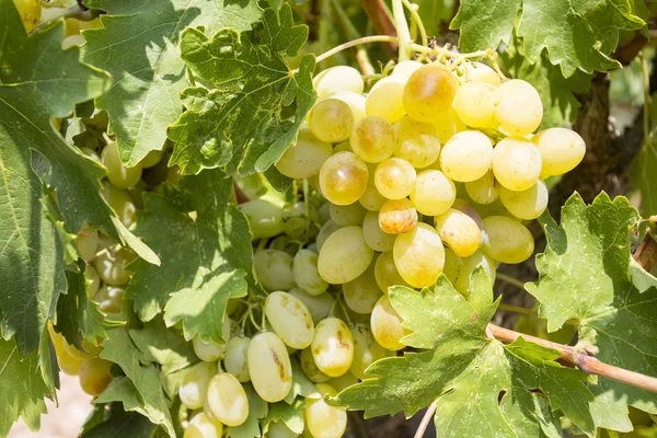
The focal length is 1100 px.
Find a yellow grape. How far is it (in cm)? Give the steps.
Location: (419, 255)
Opposite edges: (418, 223), (419, 287)
Span in pixels = √((419 − 418)² + (287 − 223)²) = 64 px
True span ≈ 2.2 cm
Depth = focal length × true span / span in pixels = 1100 × 2.2 / 64 = 37.8 cm
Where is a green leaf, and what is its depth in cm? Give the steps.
Location: (243, 95)
Opposite edges: (195, 172), (289, 8)
Span in pixels = √((289 − 195)² + (172 − 8)²) = 189 px
True span ≈ 6.6 cm
Depth = focal length × true span / span in pixels = 1100 × 6.6 / 189 = 38.4 cm
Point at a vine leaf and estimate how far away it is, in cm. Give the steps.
Location: (192, 255)
Opposite edges: (185, 336), (203, 172)
Span in pixels = √((203 − 185)² + (336 − 172)²) = 165 px
True span ≈ 6.3 cm
Depth = focal length × true span / span in pixels = 1100 × 6.3 / 165 = 42.0 cm
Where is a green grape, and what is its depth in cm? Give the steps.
Location: (269, 367)
Opposite edges: (263, 333), (276, 401)
Span in pixels = √((276 − 263)² + (401 − 333)²) = 69 px
True span ≈ 2.5 cm
Depth = focal length × true span / span in pixels = 1100 × 2.5 / 69 = 39.9 cm
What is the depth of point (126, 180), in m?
0.432
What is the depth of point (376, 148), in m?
0.376
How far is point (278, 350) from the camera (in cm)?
40.3
